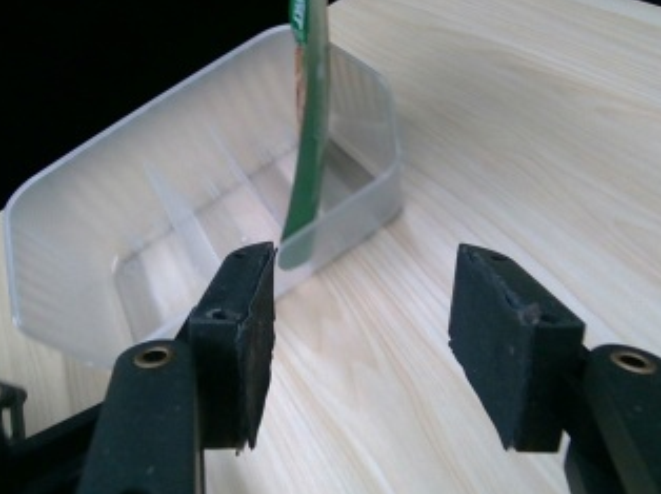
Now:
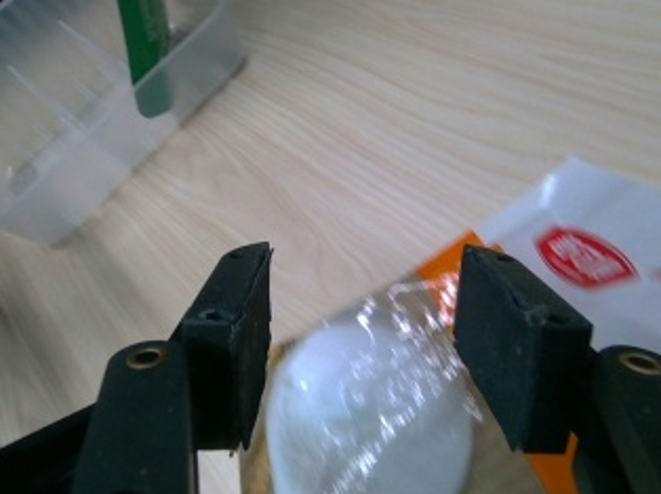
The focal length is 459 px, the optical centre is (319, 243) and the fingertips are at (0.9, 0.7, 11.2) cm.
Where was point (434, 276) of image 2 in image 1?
out of view
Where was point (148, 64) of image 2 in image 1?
[304, 220]
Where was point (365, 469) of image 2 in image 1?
out of view
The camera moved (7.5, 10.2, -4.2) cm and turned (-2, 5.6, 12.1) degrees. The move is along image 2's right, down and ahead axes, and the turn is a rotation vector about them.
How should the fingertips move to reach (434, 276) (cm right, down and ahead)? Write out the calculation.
Match in image 1: out of view, so can't triangulate
Estimated depth ≈ 19.5 cm
Right of the camera = (x - centre x) × depth / focal length = (434 - 319) × 19.5 / 459 = 4.9 cm
Down from the camera = (y - centre y) × depth / focal length = (276 - 243) × 19.5 / 459 = 1.4 cm
Offset = (right, down, depth) - fingertips = (4.9, 1.4, 19.5) - (0.9, 0.7, 11.2) = (4.0, 0.7, 8.3) cm
Between the fingers? no
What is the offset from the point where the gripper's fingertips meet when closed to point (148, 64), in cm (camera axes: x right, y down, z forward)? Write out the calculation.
Match in image 1: (304, 220)
Lens distortion: small
Corrected for the turn = (304, 220) rotated by (2, -5.6, -12.1) degrees = (253, 212)
Shift in y = 212 - 64 = 148 px
Pixels from centre = 212 - 243 = -31 px
Depth = (focal length × move down - pixels from centre × move ahead) / shift = (459 × 10.2 - (-31) × (-4.2)) / 148 = (4681.8 - 130.2) / 148 = 4551.6 / 148 = 30.8 cm
Right of the camera = (x - centre x) × depth / focal length = (148 - 319) × 30.8 / 459 = -11.5 cm
Down from the camera = (y - centre y) × depth / focal length = (64 - 243) × 30.8 / 459 = -12.0 cm
Offset = (right, down, depth) - fingertips = (-11.5, -12.0, 30.8) - (0.9, 0.7, 11.2) = (-12.4, -12.7, 19.6) cm
Between the fingers? no
